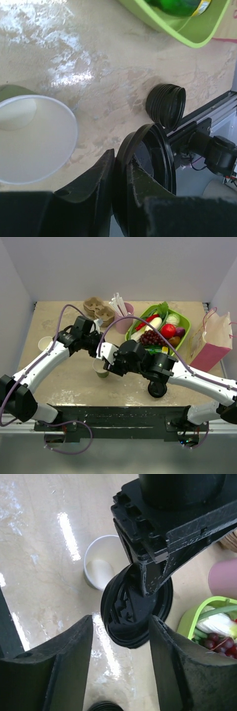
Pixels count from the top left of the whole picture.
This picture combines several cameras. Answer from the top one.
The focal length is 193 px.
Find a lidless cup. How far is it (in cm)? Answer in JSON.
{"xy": [24, 140], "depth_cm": 24.8}
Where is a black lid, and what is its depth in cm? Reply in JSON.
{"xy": [150, 158], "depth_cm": 18.0}
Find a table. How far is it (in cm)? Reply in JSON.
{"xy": [118, 64], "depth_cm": 33.7}
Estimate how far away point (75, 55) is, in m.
0.28
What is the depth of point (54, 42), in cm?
25.9
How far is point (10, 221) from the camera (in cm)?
3.3
